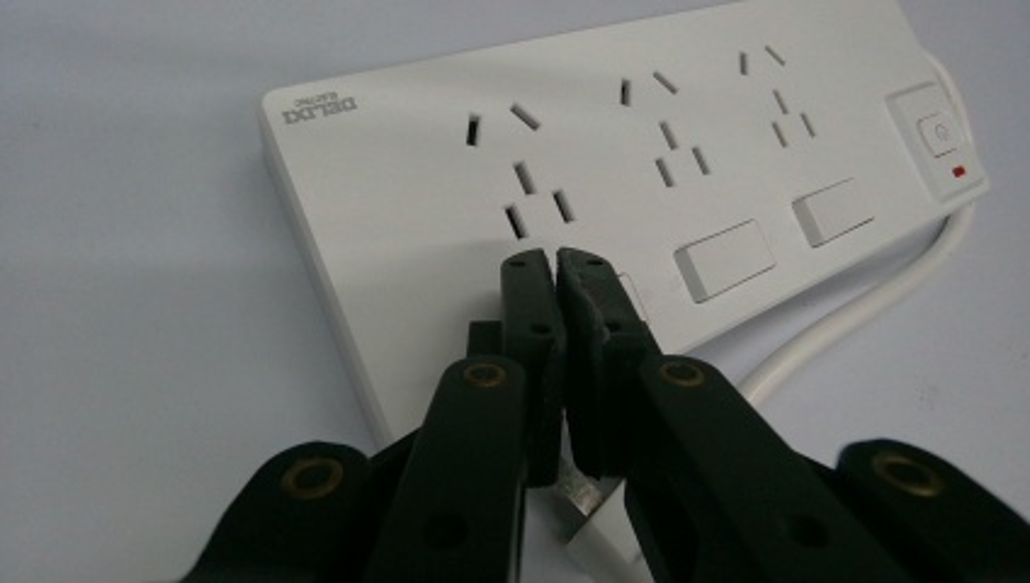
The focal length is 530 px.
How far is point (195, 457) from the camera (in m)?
0.109
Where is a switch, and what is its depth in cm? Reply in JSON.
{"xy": [727, 258], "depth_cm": 13.2}
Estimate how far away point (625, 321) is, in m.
0.078
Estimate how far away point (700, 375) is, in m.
0.071
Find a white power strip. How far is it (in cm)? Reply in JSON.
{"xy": [727, 144], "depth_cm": 14.2}
